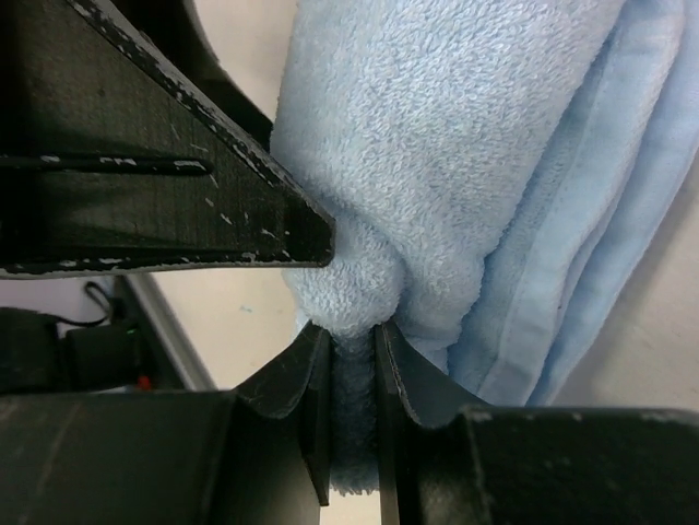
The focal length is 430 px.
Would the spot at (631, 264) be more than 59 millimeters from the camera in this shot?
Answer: yes
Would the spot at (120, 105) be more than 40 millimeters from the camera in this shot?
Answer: yes
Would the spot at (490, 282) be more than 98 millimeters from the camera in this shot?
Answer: yes
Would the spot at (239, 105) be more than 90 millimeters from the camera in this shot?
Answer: yes
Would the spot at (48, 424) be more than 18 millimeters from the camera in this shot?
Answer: yes
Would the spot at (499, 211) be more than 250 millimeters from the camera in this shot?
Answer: no
